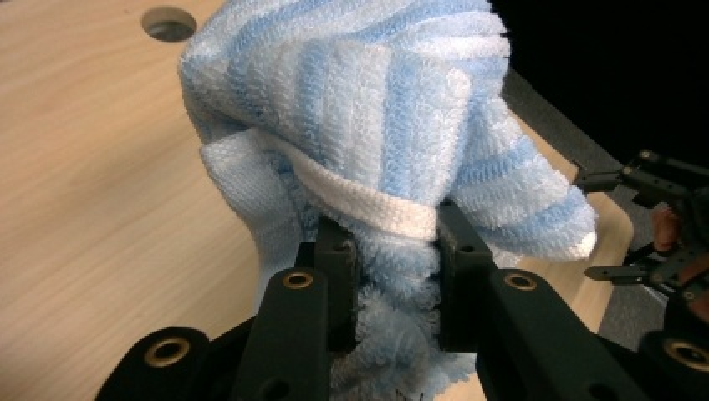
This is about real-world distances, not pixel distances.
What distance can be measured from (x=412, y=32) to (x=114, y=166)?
11.27 inches

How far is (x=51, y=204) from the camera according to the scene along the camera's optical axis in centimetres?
26.5

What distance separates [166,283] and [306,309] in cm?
24.2

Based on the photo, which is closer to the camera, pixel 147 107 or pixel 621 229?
pixel 147 107

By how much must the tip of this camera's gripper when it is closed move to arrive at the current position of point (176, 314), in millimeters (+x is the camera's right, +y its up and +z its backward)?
(-137, -74, -145)

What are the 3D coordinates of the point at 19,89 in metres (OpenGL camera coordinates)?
(-0.272, 0.090, -0.292)

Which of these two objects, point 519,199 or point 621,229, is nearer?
point 519,199

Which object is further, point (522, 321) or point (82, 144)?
point (82, 144)

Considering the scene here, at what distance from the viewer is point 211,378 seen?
59mm

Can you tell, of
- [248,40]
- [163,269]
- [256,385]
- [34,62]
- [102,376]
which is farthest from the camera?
[34,62]

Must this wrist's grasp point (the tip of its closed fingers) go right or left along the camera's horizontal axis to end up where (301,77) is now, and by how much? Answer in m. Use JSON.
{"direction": "left", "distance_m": 0.021}

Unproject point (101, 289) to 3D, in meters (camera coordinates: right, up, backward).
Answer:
(-0.178, -0.062, -0.252)

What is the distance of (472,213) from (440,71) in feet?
0.127

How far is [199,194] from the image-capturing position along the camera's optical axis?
0.298 m

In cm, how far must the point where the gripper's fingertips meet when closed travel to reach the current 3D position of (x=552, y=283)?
32.9

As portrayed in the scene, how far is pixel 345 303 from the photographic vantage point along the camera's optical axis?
0.081 m

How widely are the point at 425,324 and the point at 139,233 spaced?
259 mm

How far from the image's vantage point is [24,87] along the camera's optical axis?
0.294 metres

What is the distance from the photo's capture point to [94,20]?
336mm

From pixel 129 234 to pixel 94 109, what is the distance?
11.8cm

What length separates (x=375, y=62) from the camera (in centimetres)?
8.0

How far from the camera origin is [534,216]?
0.091 meters

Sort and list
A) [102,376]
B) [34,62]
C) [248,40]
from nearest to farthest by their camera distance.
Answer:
[248,40], [102,376], [34,62]

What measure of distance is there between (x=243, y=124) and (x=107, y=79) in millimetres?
303

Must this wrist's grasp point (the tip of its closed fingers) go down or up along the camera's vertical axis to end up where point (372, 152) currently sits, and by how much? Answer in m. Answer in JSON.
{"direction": "up", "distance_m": 0.018}

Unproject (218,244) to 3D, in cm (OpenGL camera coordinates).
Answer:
(-10.8, -3.5, -28.6)

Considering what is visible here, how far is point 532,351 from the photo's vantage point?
54 millimetres
